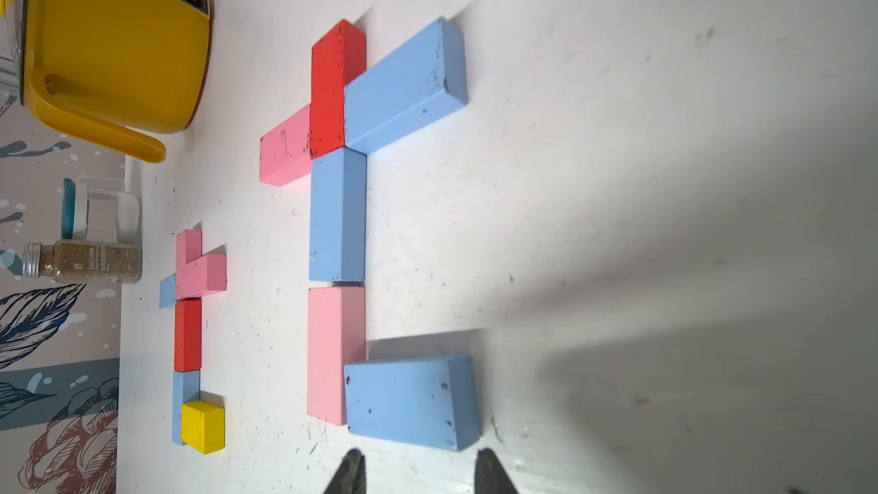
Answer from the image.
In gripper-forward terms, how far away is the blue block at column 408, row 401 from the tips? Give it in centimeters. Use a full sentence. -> The approach-axis offset between the TCP and the blue block at column 408, row 401 is 3 centimeters.
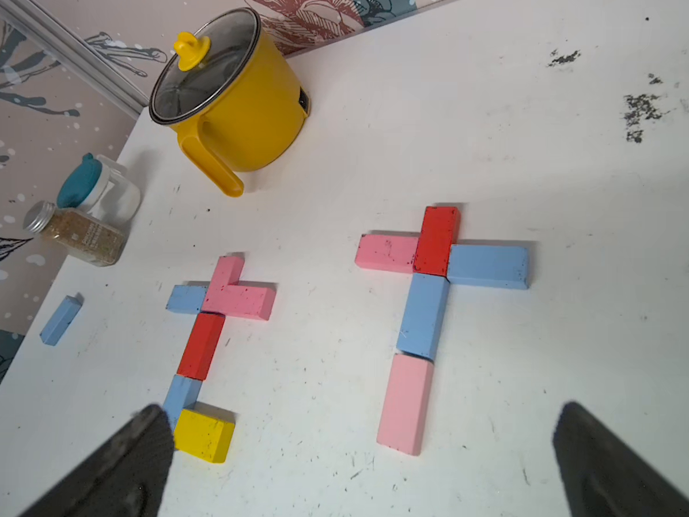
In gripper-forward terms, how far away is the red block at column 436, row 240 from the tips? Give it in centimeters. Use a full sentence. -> The approach-axis offset between the TCP and the red block at column 436, row 240 is 23 centimeters.
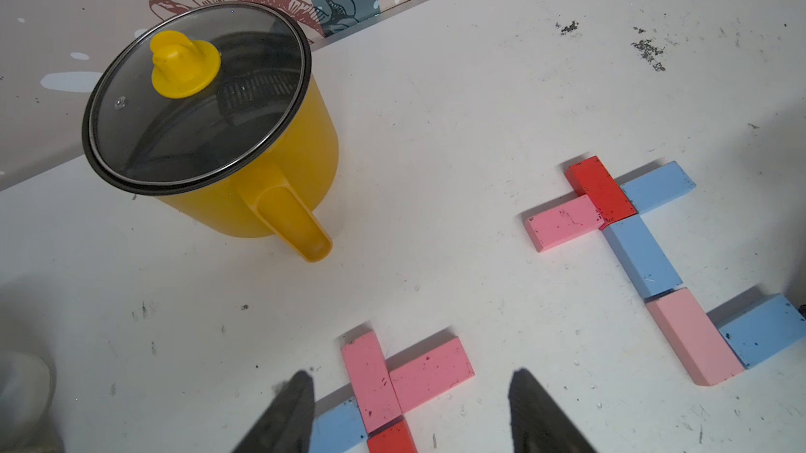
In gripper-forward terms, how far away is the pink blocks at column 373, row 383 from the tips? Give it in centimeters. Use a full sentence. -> The approach-axis offset between the TCP and the pink blocks at column 373, row 383 is 10 centimeters.
